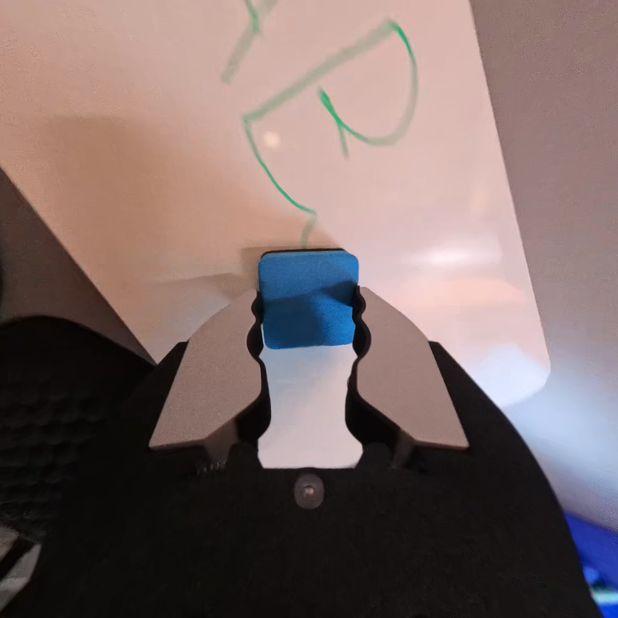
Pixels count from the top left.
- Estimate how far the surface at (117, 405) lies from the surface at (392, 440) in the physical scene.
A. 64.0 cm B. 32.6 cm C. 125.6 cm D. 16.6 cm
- D
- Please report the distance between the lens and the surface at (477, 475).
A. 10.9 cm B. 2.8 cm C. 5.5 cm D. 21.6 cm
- C
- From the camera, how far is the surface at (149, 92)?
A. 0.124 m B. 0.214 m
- A
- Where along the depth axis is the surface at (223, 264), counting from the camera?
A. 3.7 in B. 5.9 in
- B
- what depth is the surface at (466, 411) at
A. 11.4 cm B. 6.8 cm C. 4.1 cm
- B
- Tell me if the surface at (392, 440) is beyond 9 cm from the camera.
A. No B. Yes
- A
